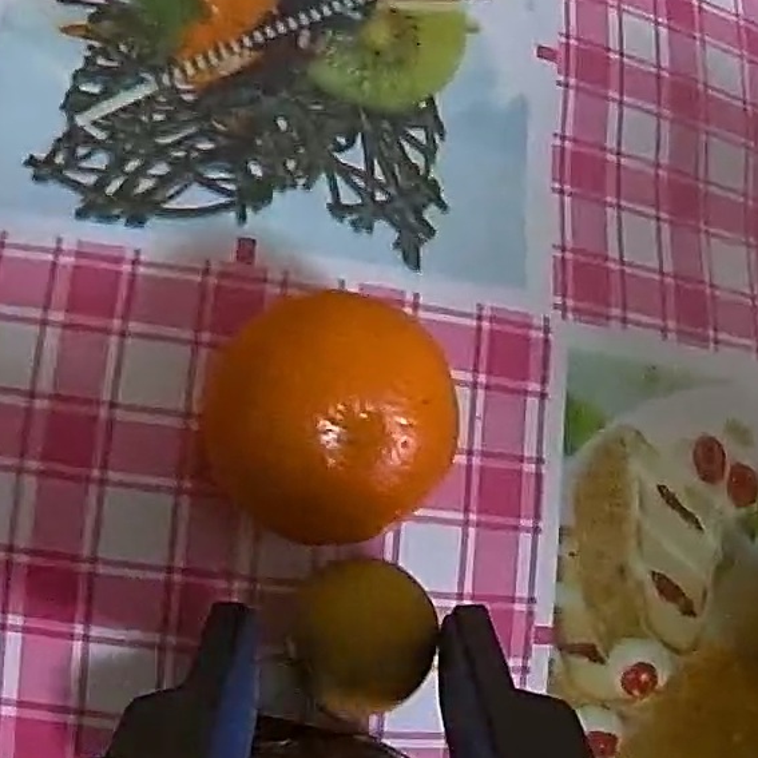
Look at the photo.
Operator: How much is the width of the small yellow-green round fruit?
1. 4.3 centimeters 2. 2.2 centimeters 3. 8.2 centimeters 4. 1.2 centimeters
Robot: 2
